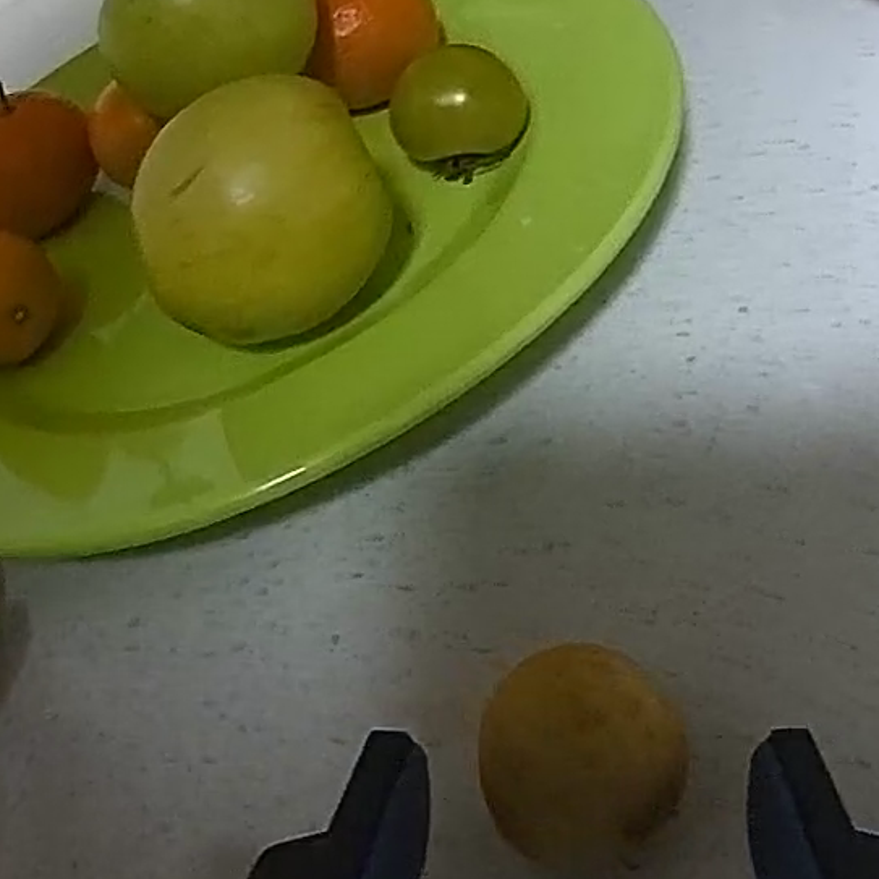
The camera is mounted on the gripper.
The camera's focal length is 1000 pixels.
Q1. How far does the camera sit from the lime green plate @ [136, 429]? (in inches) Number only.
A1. 7.0

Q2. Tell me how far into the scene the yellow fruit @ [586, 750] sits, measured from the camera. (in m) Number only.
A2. 0.116

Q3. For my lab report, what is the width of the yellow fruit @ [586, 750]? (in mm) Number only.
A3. 26

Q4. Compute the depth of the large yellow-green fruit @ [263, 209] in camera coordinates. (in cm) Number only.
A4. 16.0

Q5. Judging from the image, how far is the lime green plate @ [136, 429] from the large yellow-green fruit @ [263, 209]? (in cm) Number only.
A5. 5.2

